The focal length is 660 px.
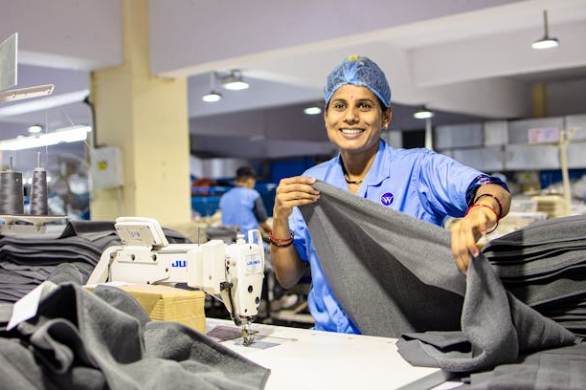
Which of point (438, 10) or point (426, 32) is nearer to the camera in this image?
point (438, 10)

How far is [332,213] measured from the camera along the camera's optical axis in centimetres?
182

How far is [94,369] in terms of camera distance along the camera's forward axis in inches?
39.7

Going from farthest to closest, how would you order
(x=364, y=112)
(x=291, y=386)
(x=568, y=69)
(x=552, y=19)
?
(x=568, y=69)
(x=552, y=19)
(x=364, y=112)
(x=291, y=386)

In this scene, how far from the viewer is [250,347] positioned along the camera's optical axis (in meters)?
1.68

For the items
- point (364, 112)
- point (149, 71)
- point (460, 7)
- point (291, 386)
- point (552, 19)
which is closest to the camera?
point (291, 386)

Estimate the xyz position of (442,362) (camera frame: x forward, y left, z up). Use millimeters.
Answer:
(1385, -310, -348)

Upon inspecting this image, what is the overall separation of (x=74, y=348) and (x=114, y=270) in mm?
1095

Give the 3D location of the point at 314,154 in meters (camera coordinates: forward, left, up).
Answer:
(18.11, -0.59, 1.12)

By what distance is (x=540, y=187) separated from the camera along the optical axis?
40.3 ft

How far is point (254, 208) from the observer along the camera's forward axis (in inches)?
272

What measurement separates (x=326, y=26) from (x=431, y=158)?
2951 mm

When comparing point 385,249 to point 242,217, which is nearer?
point 385,249

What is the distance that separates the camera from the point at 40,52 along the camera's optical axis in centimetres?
494

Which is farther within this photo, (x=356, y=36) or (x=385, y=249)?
(x=356, y=36)

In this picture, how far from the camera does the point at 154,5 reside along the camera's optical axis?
5.63 meters

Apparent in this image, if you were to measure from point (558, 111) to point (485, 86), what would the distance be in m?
2.62

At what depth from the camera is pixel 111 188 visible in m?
5.66

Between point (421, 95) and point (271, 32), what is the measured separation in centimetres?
498

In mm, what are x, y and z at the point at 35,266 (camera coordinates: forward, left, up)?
(2468, 973, -270)

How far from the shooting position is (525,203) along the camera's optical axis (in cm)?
610

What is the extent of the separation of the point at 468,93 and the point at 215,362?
1041 centimetres

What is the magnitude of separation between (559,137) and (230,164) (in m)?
11.8
